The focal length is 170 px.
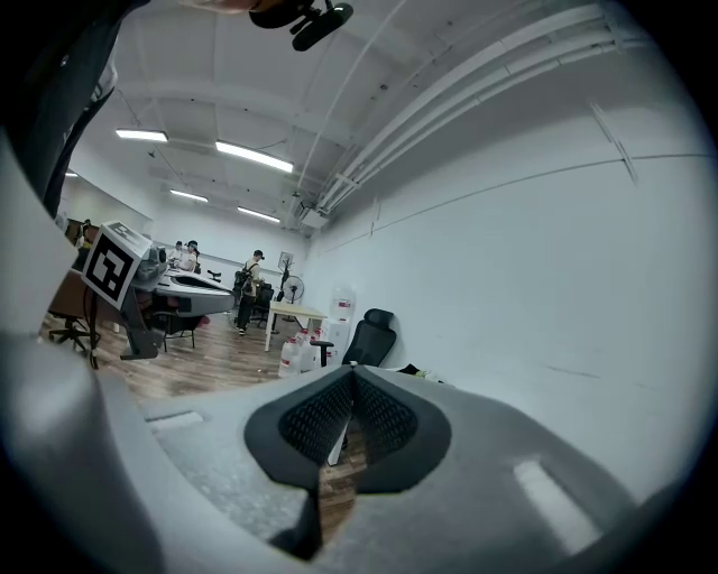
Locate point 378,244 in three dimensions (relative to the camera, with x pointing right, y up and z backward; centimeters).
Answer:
(21.8, 56.1, -212.0)

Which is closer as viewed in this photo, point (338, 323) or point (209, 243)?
point (338, 323)

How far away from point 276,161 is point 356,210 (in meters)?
1.57

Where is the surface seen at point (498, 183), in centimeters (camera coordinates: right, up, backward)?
(97.1, 75.0, -89.7)

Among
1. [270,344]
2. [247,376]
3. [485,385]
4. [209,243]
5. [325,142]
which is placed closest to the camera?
[485,385]

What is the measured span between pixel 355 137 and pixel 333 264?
7.435 ft

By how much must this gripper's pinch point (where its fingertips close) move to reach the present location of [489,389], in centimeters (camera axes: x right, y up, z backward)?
(75.0, -53.2, -65.8)

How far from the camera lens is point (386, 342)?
148.5 cm

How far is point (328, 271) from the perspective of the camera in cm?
357.3

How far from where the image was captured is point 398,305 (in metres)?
1.59

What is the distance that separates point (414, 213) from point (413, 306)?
0.97 meters

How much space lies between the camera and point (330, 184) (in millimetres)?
2940

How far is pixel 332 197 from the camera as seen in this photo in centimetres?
311.4

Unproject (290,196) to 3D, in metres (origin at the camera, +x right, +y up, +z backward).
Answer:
(-1.770, 2.290, -3.741)

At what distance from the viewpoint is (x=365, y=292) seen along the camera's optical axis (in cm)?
215.7

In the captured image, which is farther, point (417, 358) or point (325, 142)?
point (325, 142)

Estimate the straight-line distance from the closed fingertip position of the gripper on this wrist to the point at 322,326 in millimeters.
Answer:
2423

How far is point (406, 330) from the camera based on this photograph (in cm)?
143.9

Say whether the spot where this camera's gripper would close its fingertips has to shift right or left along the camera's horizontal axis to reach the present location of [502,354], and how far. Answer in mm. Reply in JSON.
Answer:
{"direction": "right", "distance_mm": 800}

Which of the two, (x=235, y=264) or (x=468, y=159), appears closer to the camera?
(x=468, y=159)

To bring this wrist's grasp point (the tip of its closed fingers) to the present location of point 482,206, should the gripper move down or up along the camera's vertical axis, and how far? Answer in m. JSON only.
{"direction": "up", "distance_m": 0.648}

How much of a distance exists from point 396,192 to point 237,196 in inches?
164.38

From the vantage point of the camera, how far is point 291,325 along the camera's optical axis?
4462 millimetres

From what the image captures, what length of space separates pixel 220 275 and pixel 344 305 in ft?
12.04

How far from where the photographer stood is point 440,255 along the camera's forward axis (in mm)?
1300

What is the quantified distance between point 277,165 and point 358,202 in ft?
5.03

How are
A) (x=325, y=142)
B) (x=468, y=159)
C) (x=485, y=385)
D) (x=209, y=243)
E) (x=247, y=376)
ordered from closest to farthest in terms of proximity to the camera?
1. (x=485, y=385)
2. (x=468, y=159)
3. (x=247, y=376)
4. (x=325, y=142)
5. (x=209, y=243)
